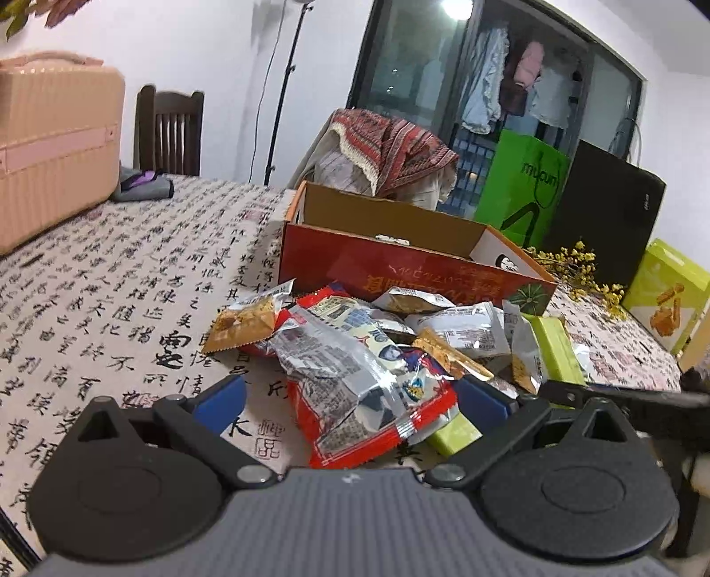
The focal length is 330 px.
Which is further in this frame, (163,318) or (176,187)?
(176,187)

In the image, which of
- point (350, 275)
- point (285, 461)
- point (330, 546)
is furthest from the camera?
point (350, 275)

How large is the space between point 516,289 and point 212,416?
0.35 meters

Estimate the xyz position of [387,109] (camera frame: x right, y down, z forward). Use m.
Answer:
(0.224, -1.203, 1.901)

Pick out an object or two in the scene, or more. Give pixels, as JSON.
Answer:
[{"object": "pink suitcase", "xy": [53, 142]}]

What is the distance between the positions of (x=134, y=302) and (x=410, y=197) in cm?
120.8

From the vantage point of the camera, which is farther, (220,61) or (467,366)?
(220,61)

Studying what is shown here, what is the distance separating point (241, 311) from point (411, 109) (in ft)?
6.96

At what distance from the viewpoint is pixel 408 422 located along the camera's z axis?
6.78 inches

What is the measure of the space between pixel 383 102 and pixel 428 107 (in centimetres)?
30.8

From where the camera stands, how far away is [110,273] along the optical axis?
28.0 centimetres

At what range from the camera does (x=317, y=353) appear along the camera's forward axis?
191mm

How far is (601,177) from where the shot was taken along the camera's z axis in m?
0.57

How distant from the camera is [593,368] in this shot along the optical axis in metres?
0.34

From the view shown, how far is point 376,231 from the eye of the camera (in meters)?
0.54

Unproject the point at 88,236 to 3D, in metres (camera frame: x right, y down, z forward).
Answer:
(-0.353, -0.079, 0.334)

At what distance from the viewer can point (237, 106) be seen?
150.6 centimetres

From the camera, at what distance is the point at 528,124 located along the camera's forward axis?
3269 mm
